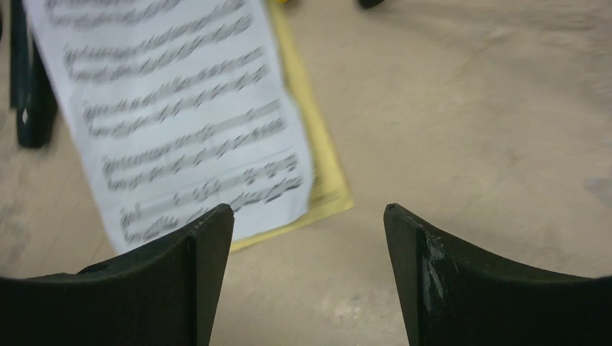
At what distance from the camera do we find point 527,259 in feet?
0.85

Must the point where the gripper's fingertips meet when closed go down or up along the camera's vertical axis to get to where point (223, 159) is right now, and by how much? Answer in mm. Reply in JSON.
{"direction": "up", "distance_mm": 32}

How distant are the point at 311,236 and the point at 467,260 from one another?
0.20 m

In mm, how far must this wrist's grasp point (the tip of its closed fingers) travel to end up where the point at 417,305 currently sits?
64

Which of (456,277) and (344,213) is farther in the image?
(344,213)

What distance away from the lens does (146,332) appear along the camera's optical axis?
0.07 meters

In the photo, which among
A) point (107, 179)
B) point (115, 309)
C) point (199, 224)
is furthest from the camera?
point (107, 179)

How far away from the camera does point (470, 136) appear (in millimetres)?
268

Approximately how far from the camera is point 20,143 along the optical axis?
29.2cm

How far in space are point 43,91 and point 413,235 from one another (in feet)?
1.17

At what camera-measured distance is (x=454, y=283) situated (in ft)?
0.26

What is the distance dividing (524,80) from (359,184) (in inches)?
6.56

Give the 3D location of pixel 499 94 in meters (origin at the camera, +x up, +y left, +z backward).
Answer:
(0.072, -0.161, -0.267)

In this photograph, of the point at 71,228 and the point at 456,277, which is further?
the point at 71,228

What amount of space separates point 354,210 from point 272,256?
85 mm

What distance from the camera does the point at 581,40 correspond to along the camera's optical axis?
0.26 meters

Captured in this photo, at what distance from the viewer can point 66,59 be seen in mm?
278

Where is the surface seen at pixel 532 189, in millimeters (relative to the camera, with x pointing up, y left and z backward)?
(-10, -186, -261)

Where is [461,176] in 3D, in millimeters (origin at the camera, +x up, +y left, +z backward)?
(2, -128, -268)

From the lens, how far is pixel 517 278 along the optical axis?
62 mm

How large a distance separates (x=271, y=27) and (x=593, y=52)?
27.7 cm

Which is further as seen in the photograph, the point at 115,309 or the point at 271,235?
the point at 271,235

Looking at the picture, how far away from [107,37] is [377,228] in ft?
1.02

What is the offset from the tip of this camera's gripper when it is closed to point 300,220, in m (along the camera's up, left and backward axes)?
(-0.022, 0.009, -0.132)

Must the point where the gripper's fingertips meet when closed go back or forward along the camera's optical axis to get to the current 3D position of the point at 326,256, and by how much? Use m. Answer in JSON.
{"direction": "forward", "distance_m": 0.128}

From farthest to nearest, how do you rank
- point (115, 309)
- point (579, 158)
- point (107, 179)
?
point (107, 179), point (579, 158), point (115, 309)

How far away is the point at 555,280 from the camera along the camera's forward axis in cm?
6.4
